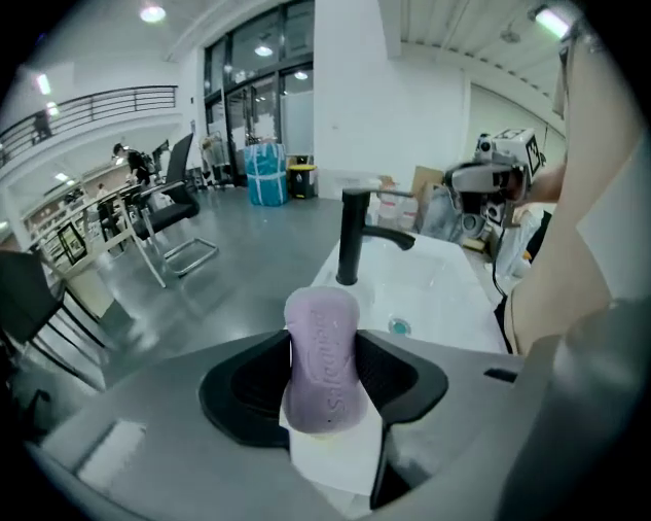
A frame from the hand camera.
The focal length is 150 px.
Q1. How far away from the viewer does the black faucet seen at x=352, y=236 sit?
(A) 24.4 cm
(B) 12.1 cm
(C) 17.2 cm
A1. A

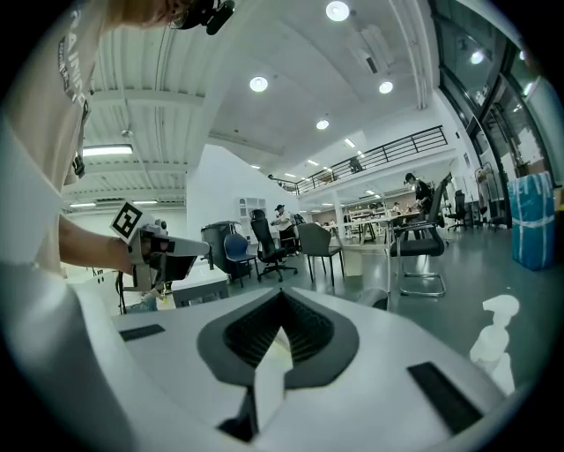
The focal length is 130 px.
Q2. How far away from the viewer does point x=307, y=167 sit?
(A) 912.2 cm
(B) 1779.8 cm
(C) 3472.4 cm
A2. A

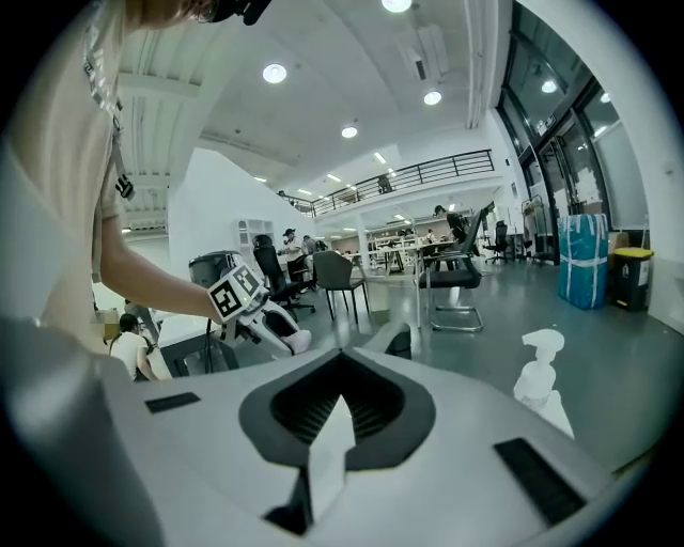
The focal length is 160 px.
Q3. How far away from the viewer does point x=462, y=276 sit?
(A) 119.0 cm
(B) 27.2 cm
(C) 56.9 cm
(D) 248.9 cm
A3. A

